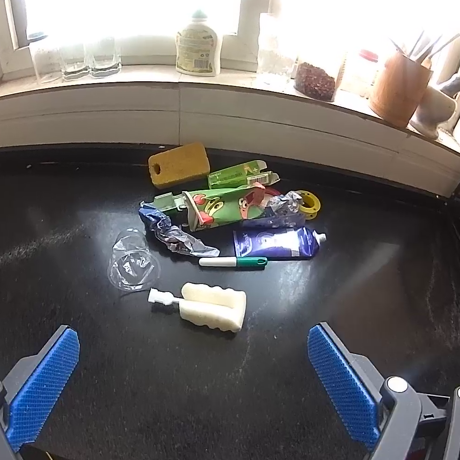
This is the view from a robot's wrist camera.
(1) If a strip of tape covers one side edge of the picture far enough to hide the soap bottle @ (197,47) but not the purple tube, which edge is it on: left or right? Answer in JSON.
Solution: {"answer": "left"}
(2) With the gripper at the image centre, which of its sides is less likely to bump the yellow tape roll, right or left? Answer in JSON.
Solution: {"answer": "left"}
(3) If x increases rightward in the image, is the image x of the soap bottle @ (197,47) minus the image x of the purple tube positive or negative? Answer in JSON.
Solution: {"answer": "negative"}
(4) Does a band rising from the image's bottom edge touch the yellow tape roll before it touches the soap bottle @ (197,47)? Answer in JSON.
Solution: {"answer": "yes"}
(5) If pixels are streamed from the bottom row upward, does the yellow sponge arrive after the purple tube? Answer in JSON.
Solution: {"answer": "yes"}
